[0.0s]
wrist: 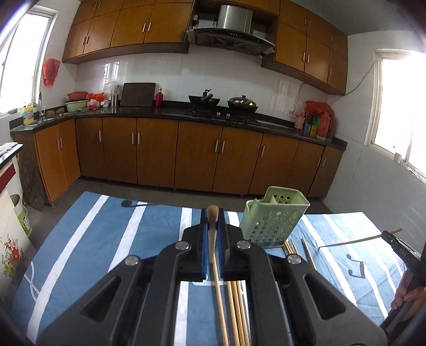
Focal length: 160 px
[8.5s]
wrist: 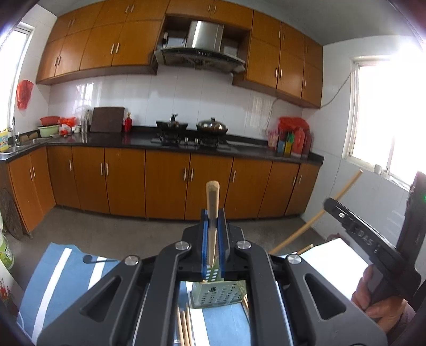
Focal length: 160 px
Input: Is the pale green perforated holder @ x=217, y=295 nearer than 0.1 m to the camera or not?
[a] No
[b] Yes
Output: a
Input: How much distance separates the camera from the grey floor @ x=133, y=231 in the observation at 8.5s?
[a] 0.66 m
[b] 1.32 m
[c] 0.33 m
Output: b
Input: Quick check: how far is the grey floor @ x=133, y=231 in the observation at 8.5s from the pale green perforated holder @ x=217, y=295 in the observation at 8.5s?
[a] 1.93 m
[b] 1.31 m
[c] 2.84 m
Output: b
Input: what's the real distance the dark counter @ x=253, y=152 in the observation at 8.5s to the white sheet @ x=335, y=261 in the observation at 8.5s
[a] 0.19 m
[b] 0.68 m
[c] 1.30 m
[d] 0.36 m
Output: c
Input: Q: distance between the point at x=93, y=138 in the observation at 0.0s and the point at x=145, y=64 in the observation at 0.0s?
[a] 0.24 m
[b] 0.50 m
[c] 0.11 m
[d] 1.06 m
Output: d
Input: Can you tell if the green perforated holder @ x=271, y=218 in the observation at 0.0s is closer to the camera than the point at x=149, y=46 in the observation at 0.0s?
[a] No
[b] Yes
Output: b
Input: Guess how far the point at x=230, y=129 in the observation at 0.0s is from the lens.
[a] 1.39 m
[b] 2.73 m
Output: a
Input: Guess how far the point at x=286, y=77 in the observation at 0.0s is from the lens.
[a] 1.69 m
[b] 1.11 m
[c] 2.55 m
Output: a
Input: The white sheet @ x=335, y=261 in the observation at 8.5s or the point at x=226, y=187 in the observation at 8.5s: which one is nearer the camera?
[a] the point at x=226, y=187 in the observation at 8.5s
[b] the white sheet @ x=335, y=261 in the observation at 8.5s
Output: b
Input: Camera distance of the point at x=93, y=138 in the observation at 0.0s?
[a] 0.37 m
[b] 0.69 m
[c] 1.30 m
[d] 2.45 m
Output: c
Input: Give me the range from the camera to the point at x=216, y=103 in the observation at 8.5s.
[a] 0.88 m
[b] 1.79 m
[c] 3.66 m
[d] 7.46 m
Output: b
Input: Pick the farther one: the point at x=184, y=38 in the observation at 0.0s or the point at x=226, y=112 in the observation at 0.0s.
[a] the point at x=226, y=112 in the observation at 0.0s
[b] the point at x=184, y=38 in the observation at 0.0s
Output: a
